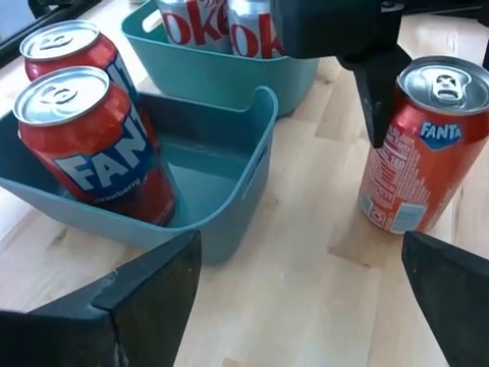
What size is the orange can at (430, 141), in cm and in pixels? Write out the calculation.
Real span ≈ 12.5 cm
Endpoints: (395, 232), (463, 60)
Span in the image = sqrt((463 - 395)^2 + (232 - 60)^2) = 185 px
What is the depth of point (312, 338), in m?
0.218
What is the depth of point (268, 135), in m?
0.227
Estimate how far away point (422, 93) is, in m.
0.177
